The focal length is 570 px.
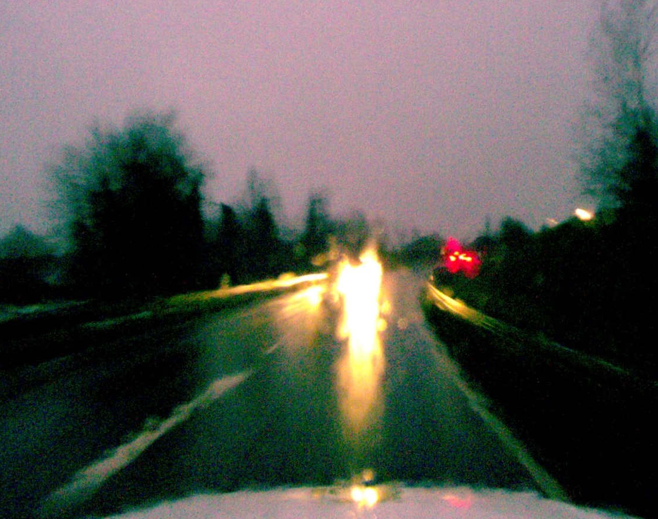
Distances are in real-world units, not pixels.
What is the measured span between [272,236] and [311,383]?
3177 cm

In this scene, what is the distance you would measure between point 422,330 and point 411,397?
23.6 ft

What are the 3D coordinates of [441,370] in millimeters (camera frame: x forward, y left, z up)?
(8670, -1738, -1686)

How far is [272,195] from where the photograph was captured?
39150 millimetres

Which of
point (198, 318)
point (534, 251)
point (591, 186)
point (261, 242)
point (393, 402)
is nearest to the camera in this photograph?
point (393, 402)

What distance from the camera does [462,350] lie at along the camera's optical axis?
35.9 ft

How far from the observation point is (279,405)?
258 inches

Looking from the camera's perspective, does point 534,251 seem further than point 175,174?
Yes

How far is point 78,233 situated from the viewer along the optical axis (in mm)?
44009

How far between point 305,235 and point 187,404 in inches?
1855

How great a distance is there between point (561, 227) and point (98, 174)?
30.6 metres

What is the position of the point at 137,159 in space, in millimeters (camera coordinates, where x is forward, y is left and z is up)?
(23793, 7773, 4023)

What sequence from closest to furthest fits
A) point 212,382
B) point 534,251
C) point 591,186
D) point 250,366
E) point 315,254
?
point 212,382 → point 250,366 → point 534,251 → point 591,186 → point 315,254

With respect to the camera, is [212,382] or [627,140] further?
[627,140]

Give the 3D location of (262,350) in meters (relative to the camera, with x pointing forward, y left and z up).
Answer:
(10.88, 1.23, -1.72)

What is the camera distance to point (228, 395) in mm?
7187

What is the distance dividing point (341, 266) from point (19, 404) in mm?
43783

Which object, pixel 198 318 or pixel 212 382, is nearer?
pixel 212 382

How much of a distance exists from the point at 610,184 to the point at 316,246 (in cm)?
2904

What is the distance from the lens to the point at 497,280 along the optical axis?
30.3 meters

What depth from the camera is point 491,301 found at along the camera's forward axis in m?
24.5

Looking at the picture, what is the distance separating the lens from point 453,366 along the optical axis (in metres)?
8.84

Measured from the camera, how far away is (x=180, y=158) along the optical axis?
2400 cm
